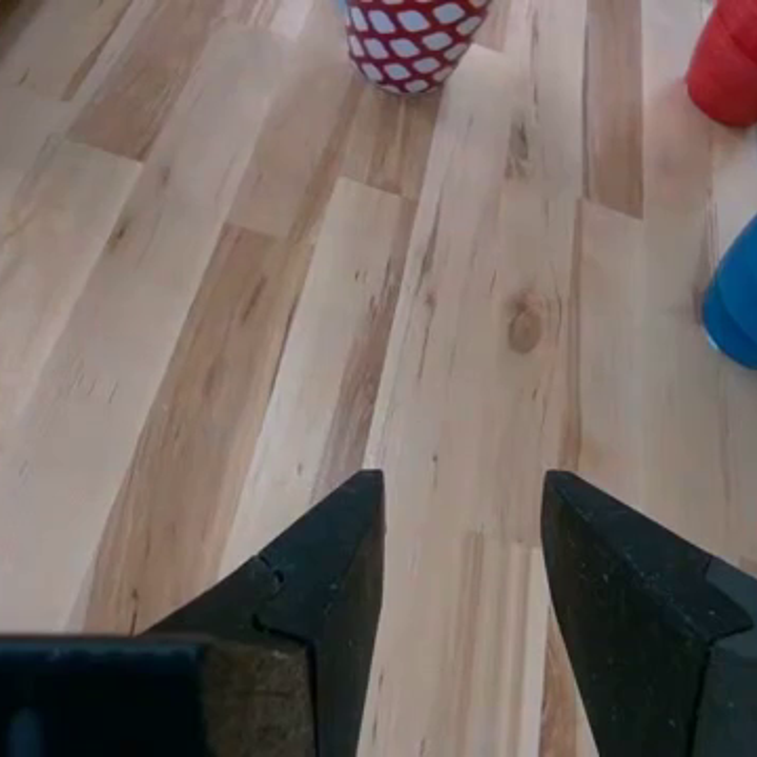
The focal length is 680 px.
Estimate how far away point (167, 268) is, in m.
0.301
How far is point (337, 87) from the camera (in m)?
0.379
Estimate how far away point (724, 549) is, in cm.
31.6
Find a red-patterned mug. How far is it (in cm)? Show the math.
Pixel: (408, 34)
Opposite edges: (350, 47), (467, 47)
Span in the image = 467 - 350 = 117 px
Physical span ≈ 6.5 cm
Depth = focal length · physical span / span in the image = 680 · 6.5 / 117 = 37.8 cm
